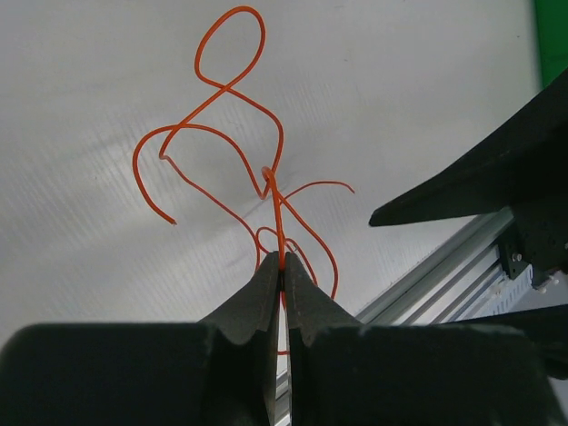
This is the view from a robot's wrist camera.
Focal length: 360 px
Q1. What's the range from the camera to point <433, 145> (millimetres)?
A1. It's 378 mm away.

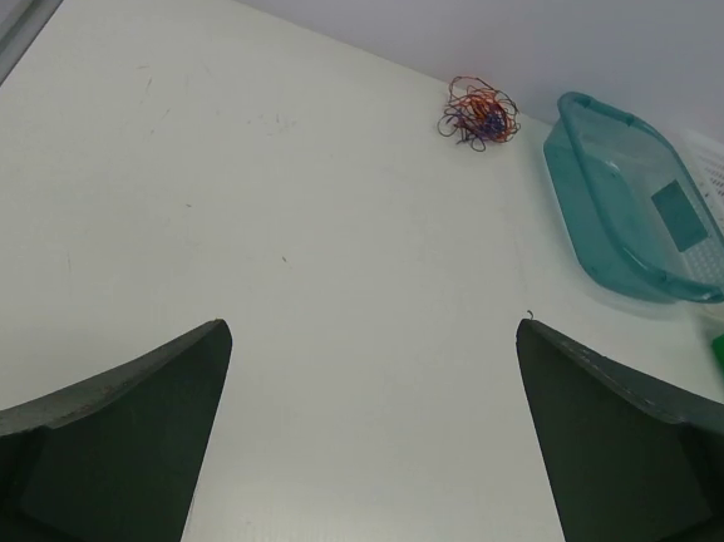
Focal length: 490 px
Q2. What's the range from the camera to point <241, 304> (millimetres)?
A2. It's 455 mm away.

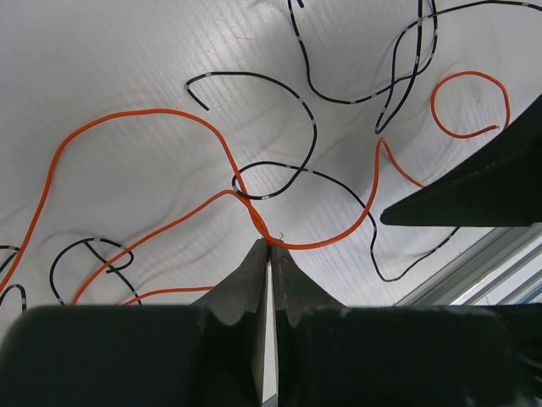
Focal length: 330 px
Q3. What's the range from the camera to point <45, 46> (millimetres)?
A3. It's 135 mm away.

